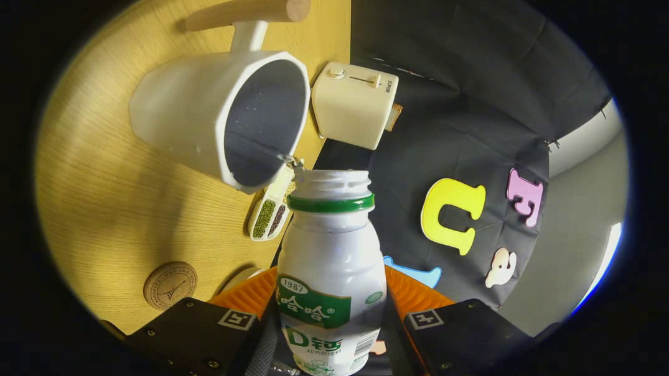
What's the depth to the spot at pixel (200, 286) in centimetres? ~24.2 centimeters
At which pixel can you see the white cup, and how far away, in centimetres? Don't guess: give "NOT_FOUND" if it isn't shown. (223, 115), 6.9 centimeters
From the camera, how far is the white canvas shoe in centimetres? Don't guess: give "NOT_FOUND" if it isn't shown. NOT_FOUND
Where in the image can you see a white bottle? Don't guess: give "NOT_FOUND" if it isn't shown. (331, 277)
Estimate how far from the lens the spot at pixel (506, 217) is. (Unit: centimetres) ~74.6 centimeters
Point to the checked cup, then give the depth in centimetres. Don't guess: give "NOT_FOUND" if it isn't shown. NOT_FOUND
